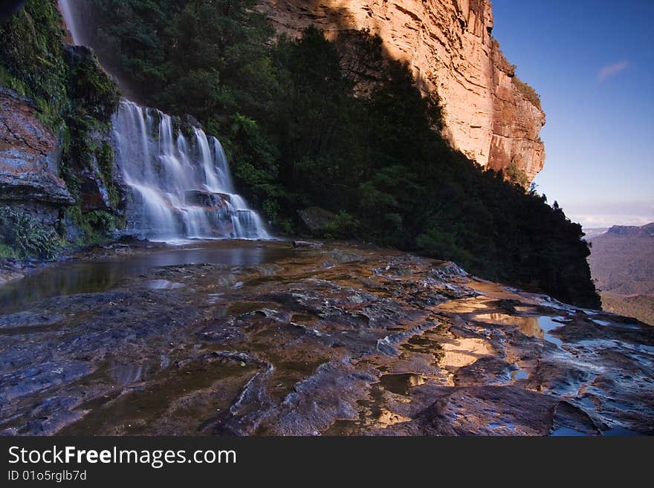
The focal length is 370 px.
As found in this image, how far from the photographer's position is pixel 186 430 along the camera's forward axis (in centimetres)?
192

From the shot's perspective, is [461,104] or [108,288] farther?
[461,104]

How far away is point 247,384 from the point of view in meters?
2.43

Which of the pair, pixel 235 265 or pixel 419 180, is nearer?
pixel 235 265

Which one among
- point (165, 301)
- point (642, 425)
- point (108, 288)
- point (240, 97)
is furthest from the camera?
point (240, 97)

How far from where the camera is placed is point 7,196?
6.73m

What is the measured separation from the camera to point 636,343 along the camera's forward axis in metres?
4.12

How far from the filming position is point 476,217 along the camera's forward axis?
1628cm

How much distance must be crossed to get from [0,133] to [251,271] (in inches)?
208

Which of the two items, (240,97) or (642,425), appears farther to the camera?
(240,97)

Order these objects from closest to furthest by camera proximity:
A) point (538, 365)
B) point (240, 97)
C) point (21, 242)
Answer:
1. point (538, 365)
2. point (21, 242)
3. point (240, 97)

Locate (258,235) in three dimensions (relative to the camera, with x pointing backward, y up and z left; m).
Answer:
(-14.59, 0.35, 2.70)

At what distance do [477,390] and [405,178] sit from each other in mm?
14842

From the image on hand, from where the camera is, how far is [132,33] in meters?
18.7

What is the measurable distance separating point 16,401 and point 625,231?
252ft

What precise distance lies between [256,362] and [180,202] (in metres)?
11.9

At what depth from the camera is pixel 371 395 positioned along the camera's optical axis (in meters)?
2.47

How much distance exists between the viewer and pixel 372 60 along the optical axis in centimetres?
2153

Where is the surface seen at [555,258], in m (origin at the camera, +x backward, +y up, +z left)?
(-17.20, -0.70, -10.69)

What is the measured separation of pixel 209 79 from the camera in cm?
1734

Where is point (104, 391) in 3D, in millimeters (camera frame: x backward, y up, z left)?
(-2289, -916, 1386)

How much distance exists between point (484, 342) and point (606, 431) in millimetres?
1667

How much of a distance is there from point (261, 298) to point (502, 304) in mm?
3651
